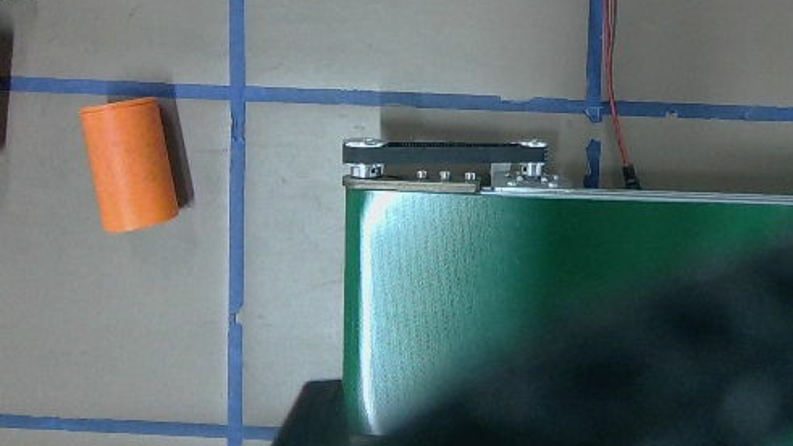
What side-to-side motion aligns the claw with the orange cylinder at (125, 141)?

257 mm left

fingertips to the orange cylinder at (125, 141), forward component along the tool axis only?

314 mm

